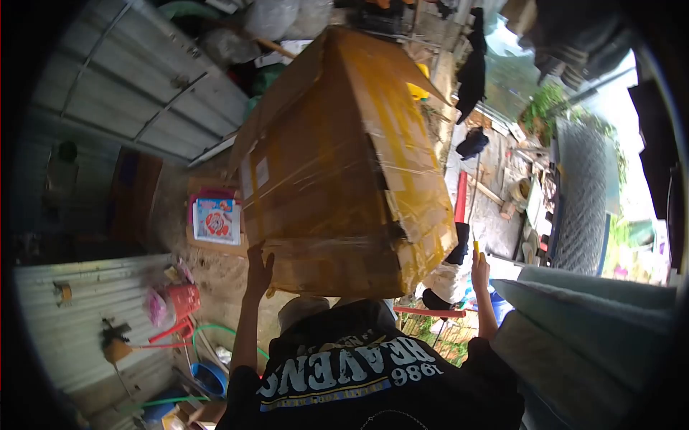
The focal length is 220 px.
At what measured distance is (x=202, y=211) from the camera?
1.345 m

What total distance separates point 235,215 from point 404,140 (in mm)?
1232

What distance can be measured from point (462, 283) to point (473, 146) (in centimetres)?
59.3

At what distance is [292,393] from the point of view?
8.28 inches

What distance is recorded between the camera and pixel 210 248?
1433 mm

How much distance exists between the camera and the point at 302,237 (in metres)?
0.497

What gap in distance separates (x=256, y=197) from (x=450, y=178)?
1450 mm

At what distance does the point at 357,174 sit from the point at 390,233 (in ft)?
0.374

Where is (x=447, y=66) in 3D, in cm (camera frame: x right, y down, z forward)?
(85.8, -130.7, 141.6)

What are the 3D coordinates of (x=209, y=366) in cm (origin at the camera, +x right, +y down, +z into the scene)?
(-127.3, 136.7, 138.1)

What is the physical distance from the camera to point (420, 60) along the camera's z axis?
1.269 m

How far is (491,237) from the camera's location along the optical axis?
1513 mm

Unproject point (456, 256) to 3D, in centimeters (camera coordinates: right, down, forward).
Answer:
(40.7, 14.5, 75.0)

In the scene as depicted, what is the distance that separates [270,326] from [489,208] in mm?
1974

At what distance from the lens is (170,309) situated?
102.6cm

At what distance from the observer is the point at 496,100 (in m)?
1.793

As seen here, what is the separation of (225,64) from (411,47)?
1.353 meters

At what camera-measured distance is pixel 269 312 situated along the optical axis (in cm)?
142.4
